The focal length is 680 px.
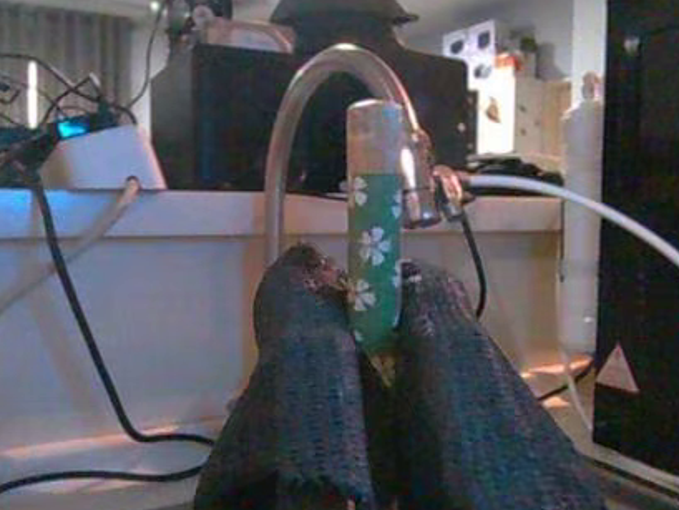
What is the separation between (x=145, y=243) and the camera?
51.2 centimetres

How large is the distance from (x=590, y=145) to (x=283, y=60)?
11.67 inches

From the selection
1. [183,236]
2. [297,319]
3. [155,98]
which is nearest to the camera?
[297,319]

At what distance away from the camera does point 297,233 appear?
0.581 meters

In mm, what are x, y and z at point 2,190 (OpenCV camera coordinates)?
(-229, -43, 445)

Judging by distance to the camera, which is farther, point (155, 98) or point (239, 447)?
point (155, 98)

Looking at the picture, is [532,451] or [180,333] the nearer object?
[532,451]

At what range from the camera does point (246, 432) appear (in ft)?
0.213

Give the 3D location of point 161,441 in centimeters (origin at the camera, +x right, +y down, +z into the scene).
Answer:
(-14.0, 14.8, 52.1)

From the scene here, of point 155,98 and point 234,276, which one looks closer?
point 234,276

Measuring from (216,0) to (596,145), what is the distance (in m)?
0.408

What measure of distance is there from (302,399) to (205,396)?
50.7cm

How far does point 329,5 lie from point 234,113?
0.171 m

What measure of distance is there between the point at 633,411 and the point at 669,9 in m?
0.333

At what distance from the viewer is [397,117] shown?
3.46 inches

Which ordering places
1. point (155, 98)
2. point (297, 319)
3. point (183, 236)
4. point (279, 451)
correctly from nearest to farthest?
point (279, 451) → point (297, 319) → point (183, 236) → point (155, 98)

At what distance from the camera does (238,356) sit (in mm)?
563

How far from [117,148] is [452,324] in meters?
0.425

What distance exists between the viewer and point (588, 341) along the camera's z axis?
0.635 meters

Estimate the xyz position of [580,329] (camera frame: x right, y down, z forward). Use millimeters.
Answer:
(227, 72, 643)

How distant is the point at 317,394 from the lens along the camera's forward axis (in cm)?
6.7

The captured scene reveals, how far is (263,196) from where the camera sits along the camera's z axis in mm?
557

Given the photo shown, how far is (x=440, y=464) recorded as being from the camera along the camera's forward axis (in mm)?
62
